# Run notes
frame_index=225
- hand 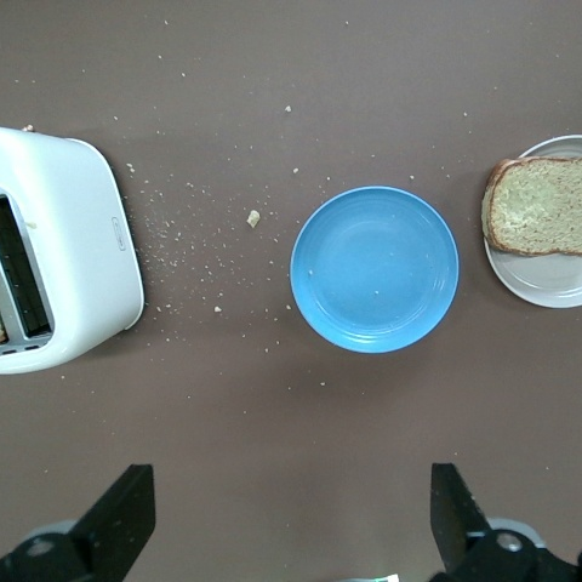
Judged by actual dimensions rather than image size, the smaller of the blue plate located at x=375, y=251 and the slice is the slice.
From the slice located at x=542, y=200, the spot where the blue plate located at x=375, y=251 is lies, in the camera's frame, 18.3 cm to the left, 5.3 cm down and 4.2 cm forward.
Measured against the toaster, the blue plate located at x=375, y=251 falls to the right in the image.
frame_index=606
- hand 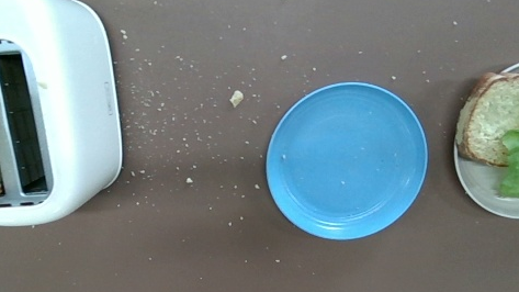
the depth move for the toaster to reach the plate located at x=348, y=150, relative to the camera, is farther
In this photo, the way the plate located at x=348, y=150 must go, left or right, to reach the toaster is left.
